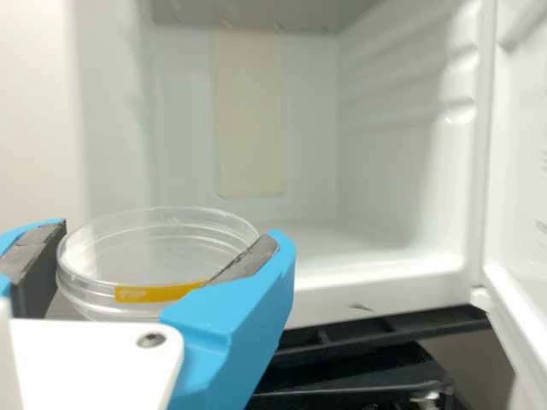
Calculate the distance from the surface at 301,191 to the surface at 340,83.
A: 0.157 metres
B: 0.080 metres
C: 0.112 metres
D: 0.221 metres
A

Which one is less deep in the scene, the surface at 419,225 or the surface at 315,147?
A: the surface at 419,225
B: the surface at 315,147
A

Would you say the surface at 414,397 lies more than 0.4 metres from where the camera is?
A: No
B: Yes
A

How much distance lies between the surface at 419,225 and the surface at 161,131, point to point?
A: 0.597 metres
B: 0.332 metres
B

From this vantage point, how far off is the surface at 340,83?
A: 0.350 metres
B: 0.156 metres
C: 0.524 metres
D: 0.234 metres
C

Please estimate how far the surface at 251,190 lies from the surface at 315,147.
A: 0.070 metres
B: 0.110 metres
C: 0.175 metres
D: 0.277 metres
B

